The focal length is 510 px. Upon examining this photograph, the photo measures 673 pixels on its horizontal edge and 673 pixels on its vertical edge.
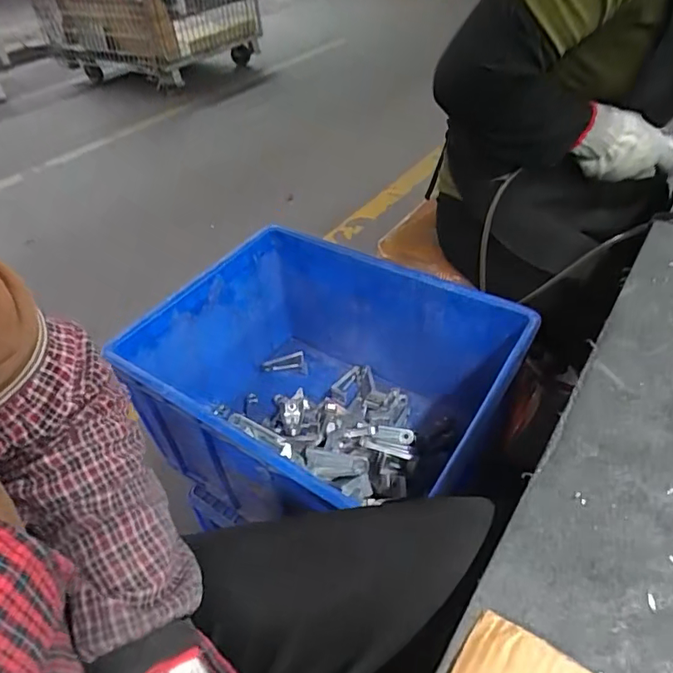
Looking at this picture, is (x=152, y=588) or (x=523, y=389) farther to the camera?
(x=523, y=389)

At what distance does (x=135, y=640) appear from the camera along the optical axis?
0.940ft

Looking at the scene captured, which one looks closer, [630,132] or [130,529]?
[130,529]

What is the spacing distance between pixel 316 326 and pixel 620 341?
66.4 centimetres

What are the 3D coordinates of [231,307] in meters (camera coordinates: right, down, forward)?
(-0.195, -0.053, 0.944)

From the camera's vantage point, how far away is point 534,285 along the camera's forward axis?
77.9cm

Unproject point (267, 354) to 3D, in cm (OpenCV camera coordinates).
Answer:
(-15.5, 4.0, 113.3)

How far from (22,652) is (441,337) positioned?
762 millimetres

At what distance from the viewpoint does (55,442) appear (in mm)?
326

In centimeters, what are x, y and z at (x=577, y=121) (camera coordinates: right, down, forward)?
(31.9, -28.5, 67.3)

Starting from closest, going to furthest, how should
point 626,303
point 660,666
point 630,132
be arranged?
point 660,666 → point 626,303 → point 630,132

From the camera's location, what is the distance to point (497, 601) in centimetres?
30.0

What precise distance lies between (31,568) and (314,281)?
79.2 cm

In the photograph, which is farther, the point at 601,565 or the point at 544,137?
the point at 544,137

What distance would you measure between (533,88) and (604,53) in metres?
0.080

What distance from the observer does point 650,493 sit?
1.133 feet

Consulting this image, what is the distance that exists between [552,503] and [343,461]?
420 millimetres

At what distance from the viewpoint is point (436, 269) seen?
2.955 ft

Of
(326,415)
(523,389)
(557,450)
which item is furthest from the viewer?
(523,389)

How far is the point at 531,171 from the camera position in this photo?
2.414ft

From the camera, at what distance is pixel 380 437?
2.715 ft

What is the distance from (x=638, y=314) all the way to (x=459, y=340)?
401 mm

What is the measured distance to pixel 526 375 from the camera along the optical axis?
3.713ft
